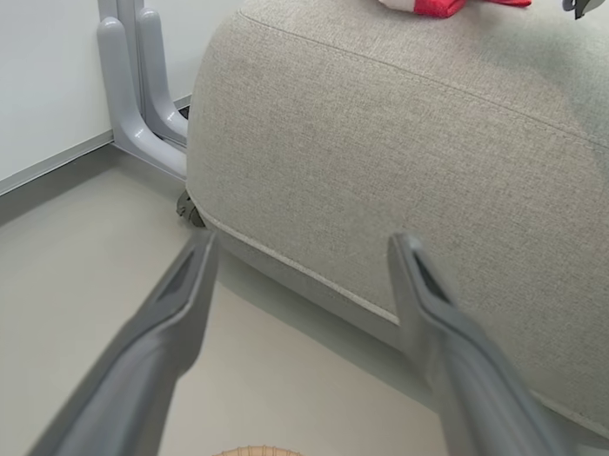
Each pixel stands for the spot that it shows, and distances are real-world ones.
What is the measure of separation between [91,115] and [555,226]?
62.0cm

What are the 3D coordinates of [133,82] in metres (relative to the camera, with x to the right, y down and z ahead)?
(-0.272, -0.232, 0.677)

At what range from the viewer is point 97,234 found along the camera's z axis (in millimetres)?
609

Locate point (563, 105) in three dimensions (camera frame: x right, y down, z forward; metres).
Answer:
(0.190, -0.090, 0.315)

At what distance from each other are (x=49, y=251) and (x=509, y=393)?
2.085 feet

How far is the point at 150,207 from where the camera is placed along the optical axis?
0.671m

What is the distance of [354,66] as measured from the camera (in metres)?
0.356

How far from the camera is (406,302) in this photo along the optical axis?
9.7 centimetres

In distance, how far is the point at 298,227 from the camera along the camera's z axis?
16.98 inches

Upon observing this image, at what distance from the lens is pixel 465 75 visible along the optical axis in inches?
13.22

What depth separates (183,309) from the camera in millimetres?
84

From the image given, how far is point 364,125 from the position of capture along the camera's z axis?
35.5 centimetres

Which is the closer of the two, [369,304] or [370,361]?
[369,304]

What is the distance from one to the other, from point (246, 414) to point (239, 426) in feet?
0.051

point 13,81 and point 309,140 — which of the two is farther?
point 13,81

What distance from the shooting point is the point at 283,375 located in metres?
0.496

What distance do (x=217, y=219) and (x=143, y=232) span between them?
195mm

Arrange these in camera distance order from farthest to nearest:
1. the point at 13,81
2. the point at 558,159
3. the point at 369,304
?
the point at 13,81 → the point at 369,304 → the point at 558,159

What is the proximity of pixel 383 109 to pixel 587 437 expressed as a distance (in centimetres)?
39.9

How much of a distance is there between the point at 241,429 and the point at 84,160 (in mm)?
544

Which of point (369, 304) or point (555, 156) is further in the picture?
point (369, 304)

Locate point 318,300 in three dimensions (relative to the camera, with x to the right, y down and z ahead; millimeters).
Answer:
(18, 86, 497)

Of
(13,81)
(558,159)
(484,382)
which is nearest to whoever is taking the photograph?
(484,382)
